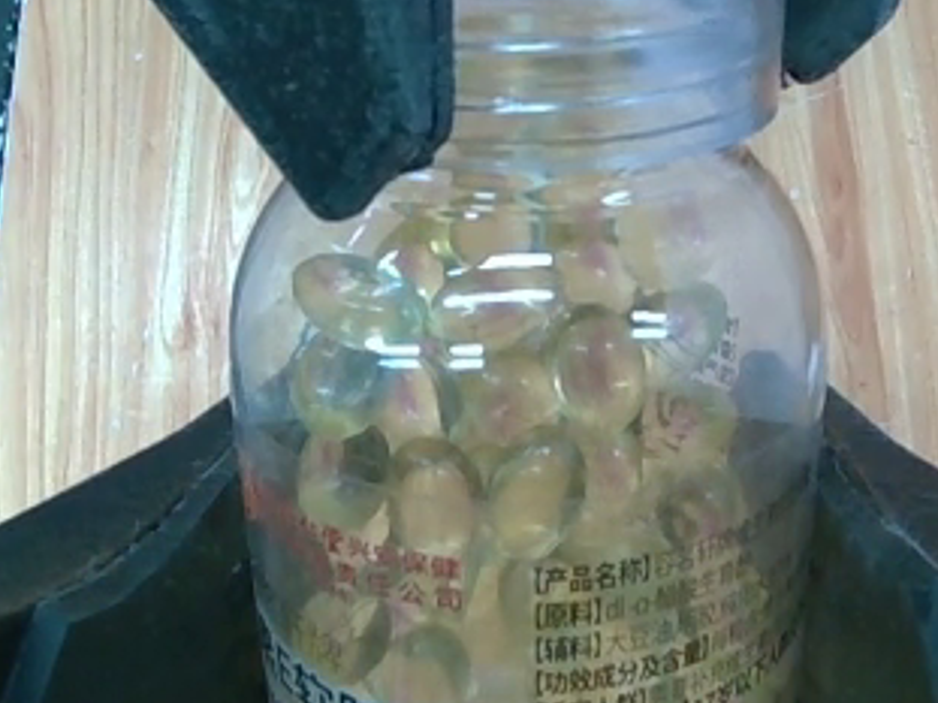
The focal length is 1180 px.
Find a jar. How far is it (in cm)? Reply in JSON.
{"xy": [529, 387], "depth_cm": 8.3}
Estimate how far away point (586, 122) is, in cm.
8.2
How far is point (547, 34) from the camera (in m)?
0.079
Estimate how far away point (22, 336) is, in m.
0.344
